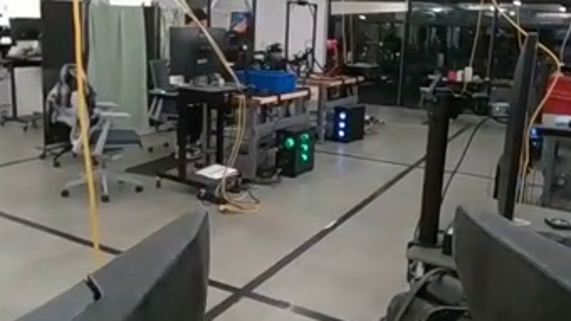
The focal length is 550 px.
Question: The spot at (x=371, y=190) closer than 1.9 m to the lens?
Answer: No.

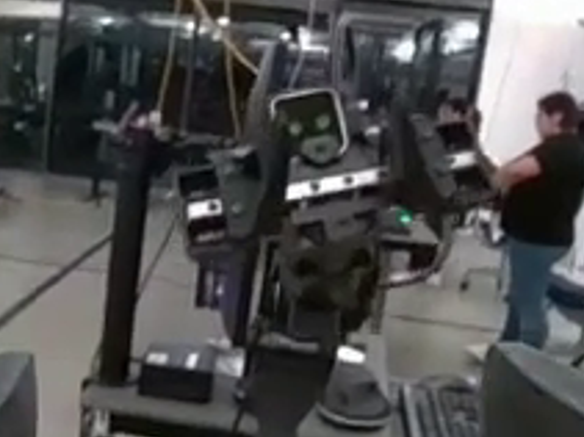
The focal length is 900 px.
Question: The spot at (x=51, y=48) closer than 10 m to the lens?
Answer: Yes.

